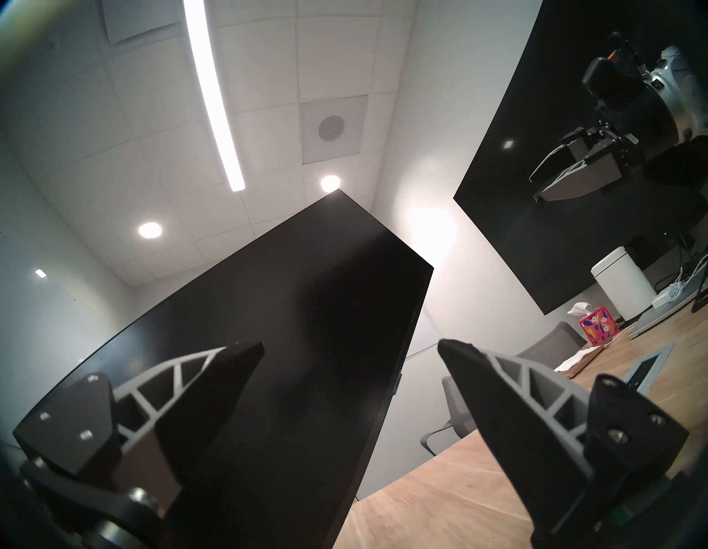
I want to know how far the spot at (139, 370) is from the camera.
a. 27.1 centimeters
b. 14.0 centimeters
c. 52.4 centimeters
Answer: a
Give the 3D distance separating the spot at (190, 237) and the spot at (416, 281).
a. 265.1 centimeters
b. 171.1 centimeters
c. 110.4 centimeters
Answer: a
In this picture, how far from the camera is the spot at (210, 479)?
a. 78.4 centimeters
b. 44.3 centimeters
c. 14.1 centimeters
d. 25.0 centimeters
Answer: d
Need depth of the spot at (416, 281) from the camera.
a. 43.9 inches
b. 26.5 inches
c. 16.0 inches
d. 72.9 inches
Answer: b
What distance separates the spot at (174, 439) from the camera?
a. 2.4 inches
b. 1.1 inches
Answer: a
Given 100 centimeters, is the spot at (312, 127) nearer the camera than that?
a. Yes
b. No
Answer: b
